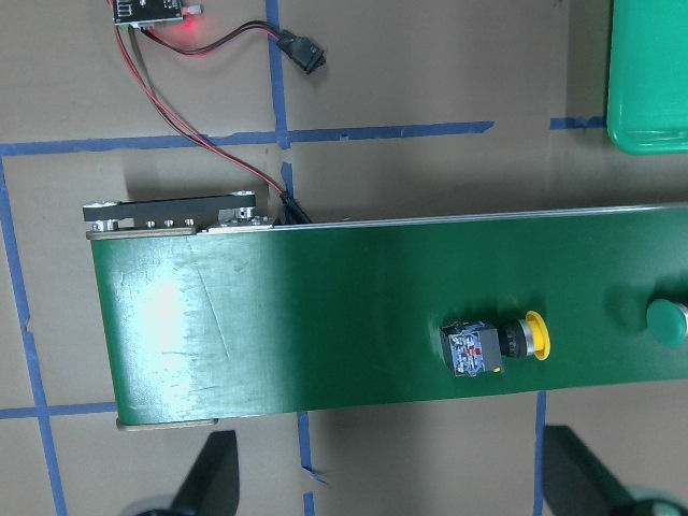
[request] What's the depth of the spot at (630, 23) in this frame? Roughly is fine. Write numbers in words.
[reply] Seventeen inches
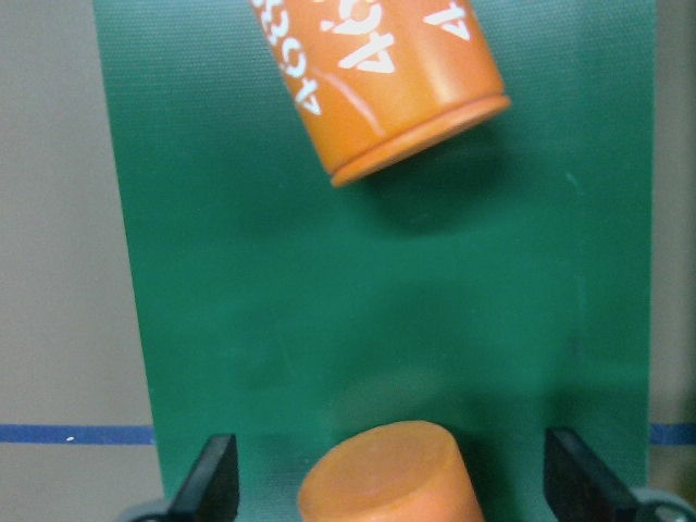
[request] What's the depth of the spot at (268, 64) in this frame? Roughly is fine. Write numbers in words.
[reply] Five inches
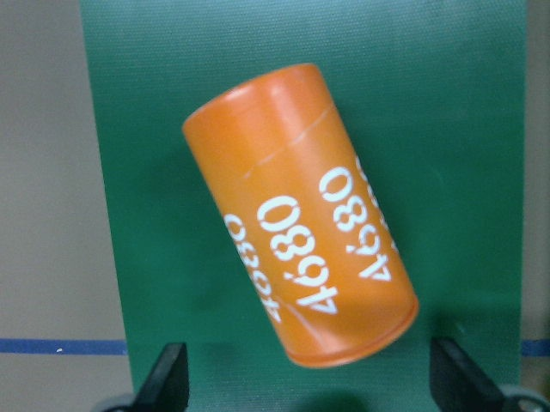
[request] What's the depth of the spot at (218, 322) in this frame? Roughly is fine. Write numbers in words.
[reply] Six inches
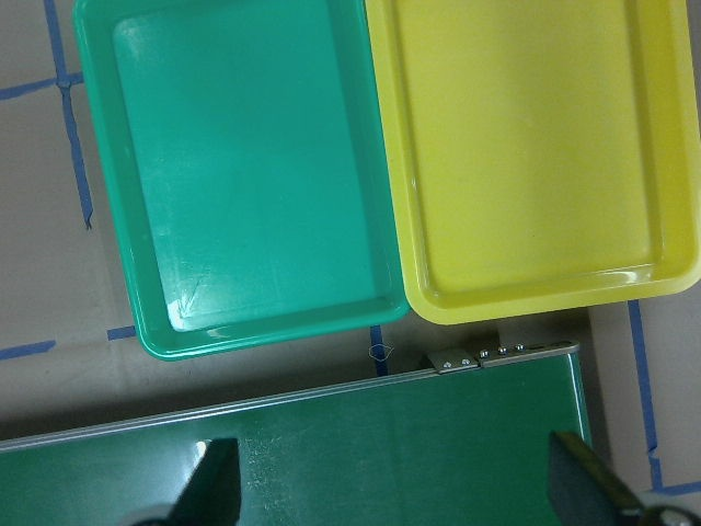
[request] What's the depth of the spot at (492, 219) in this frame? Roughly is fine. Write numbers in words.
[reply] Eighteen inches
